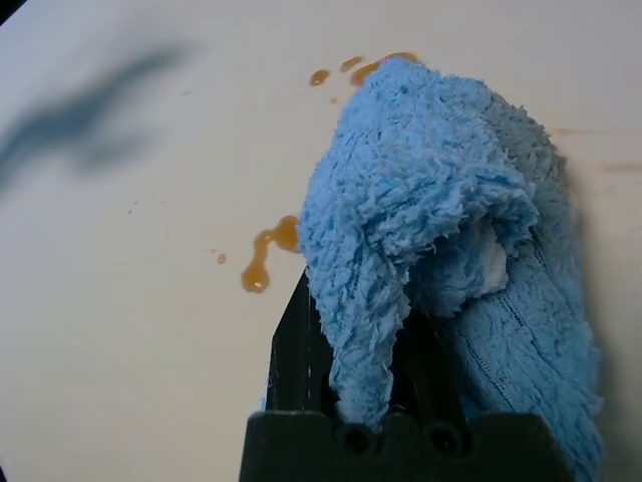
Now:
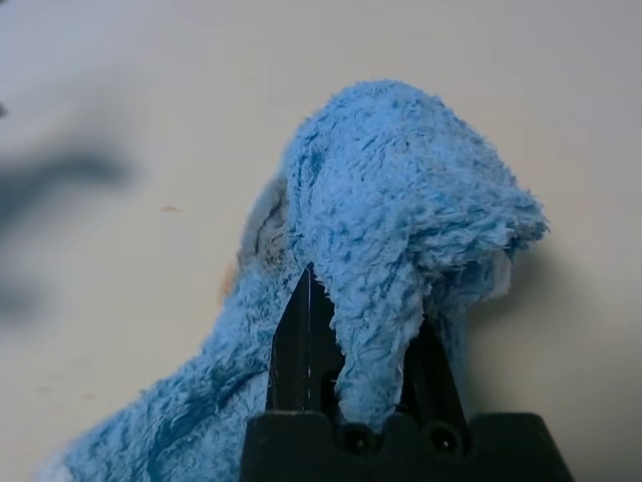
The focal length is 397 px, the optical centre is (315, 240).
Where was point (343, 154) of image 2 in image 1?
moved
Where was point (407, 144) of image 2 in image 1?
moved
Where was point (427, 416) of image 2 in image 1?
on the gripper
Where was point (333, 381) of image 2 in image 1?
on the gripper
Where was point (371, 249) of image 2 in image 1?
moved
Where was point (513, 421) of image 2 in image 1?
on the gripper
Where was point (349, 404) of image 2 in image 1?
moved
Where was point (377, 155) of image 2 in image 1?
moved
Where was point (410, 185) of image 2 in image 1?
moved
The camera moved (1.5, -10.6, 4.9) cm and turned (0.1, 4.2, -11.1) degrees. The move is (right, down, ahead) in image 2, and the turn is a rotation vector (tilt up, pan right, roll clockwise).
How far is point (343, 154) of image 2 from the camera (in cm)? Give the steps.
Same point in image 1: it moved, so can't triangulate
Estimated depth ≈ 9.6 cm
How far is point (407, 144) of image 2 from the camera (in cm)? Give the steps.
Same point in image 1: it moved, so can't triangulate
Estimated depth ≈ 8.7 cm
